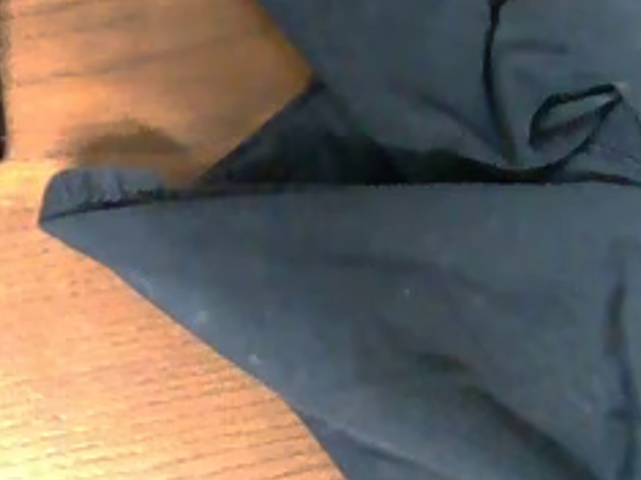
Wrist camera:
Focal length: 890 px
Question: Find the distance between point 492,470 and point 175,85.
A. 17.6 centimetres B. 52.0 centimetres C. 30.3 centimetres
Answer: A. 17.6 centimetres

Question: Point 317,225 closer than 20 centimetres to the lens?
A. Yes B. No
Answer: B. No

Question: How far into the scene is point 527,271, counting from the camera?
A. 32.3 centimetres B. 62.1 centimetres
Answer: A. 32.3 centimetres

